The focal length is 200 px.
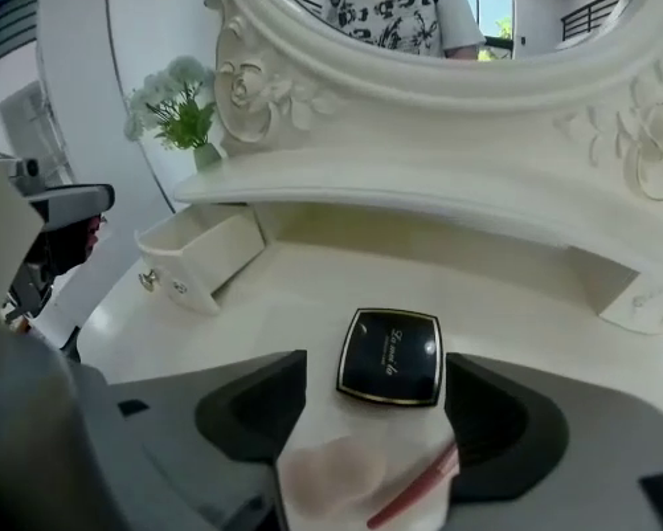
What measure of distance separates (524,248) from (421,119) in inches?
7.75

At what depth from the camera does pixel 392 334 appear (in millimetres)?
131

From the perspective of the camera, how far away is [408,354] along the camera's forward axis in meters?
0.12

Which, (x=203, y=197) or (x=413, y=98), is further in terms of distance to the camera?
(x=203, y=197)

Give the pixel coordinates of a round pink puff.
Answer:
(330,472)

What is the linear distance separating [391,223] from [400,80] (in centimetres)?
16.7

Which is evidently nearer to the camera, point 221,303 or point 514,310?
point 514,310

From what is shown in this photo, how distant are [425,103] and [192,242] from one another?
0.26m

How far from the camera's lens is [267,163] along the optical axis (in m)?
0.23

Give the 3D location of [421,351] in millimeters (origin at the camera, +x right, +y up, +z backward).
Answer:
(58, -59, -119)

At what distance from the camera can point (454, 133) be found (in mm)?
153

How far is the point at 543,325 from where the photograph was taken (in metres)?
0.11

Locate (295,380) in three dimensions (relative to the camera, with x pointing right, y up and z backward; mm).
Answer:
(-17, -51, -84)

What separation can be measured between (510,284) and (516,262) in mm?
38

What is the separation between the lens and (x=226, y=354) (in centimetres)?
16.4

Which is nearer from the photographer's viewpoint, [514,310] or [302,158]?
[514,310]

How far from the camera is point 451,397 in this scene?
7.0 cm

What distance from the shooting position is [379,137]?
0.20m

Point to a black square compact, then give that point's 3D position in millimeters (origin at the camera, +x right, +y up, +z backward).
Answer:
(392, 356), at (38, -61, -121)

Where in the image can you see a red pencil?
(413,489)
